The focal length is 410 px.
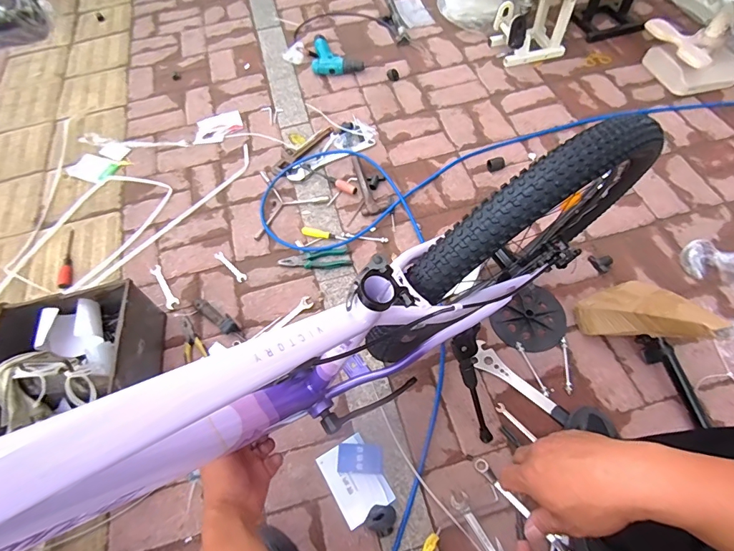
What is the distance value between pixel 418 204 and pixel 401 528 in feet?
2.533

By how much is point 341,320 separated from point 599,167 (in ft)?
1.101

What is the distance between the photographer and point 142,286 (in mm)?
1062

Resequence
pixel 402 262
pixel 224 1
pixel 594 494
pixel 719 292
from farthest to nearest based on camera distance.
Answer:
pixel 224 1 → pixel 719 292 → pixel 402 262 → pixel 594 494

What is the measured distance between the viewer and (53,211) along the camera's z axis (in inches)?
48.30

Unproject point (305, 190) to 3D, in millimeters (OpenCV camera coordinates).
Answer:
(-181, -247, 1196)

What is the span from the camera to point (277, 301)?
3.348 feet

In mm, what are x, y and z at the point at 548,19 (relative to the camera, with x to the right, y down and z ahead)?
(652, -920, 1474)

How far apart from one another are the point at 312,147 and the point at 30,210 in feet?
2.873

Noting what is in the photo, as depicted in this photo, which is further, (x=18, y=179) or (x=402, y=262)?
(x=18, y=179)

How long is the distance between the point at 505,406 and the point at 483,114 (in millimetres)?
907

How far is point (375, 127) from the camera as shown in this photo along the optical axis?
4.291 feet

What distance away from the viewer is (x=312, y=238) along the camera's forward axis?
110.9 cm

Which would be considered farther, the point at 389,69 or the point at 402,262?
the point at 389,69

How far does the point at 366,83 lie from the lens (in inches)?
56.14

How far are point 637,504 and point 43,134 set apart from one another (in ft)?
6.039

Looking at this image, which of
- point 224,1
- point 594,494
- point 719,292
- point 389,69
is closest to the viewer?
point 594,494

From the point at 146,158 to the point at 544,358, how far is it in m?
1.289

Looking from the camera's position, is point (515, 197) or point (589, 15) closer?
point (515, 197)

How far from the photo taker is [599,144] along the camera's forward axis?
0.460m

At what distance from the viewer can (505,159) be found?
119.1cm

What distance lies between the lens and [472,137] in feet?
4.104

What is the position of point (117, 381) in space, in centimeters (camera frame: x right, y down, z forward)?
(-46.8, 19.8, 76.9)
